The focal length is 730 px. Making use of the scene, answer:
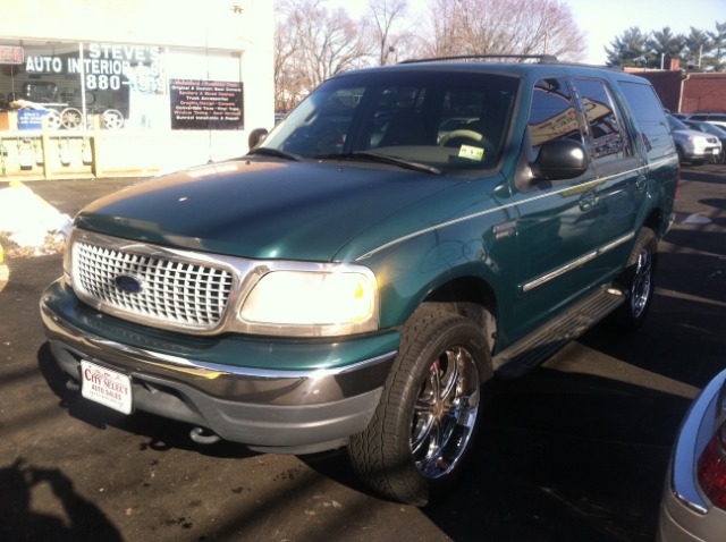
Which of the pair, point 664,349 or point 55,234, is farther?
point 55,234

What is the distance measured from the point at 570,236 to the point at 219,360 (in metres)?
2.36

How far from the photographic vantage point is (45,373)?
4.60m

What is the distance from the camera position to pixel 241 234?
2.82 m

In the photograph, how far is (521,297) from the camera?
3781mm

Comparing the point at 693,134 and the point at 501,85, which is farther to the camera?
the point at 693,134

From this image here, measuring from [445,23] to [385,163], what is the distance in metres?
35.3

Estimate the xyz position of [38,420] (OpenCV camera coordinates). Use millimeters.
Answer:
(-1789, 821, 3998)

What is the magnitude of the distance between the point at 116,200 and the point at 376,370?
1.54 meters

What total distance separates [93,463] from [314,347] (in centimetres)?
159

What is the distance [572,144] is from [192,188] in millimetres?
1925

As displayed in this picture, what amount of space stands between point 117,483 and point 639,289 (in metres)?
4.30

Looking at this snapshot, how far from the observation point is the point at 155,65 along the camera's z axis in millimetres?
14195

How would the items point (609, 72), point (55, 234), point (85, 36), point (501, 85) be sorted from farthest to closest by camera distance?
1. point (85, 36)
2. point (55, 234)
3. point (609, 72)
4. point (501, 85)

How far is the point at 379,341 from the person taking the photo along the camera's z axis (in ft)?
9.13

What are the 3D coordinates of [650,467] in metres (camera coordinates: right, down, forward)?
(1.45, 0.99, 3.67)

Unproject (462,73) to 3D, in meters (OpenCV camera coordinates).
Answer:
(0.58, -1.16, 4.27)

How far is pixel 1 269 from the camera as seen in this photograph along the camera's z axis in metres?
6.58

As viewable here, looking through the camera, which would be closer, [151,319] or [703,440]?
[703,440]

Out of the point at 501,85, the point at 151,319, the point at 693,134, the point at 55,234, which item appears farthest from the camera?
the point at 693,134

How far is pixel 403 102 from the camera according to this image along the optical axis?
4.27m

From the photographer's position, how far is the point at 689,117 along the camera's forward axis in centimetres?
2808

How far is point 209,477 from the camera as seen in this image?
349 centimetres
